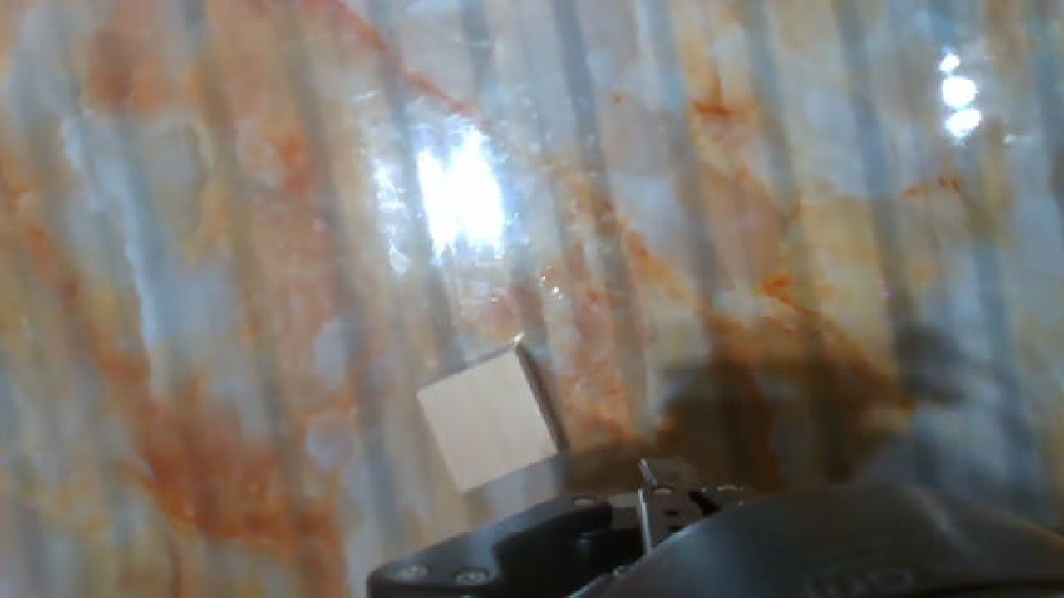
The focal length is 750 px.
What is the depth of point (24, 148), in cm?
37.8
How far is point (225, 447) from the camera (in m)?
0.38
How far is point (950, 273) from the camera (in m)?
0.38
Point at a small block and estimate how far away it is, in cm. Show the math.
Pixel: (489, 426)
Endpoints: (467, 370), (510, 473)
Apparent span = sqrt((510 - 467)**2 + (473 - 370)**2) = 112 px
Real span ~ 4.9 cm
Depth = focal length * real span / apparent span = 750 * 4.9 / 112 = 32.8 cm
